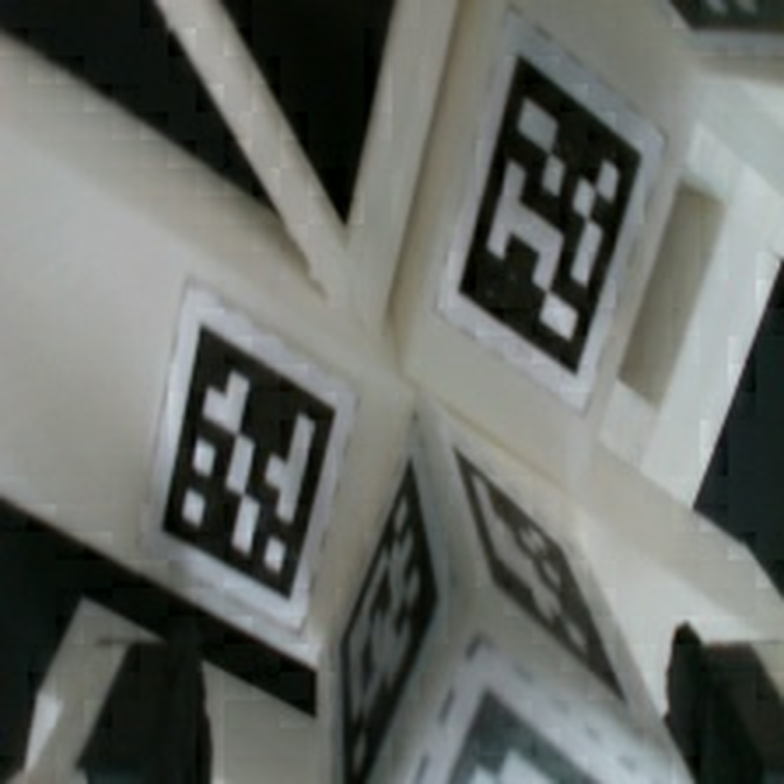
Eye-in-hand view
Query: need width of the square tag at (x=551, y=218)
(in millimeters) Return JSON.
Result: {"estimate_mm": 24}
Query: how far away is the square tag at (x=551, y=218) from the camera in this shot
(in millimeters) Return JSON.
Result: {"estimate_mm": 78}
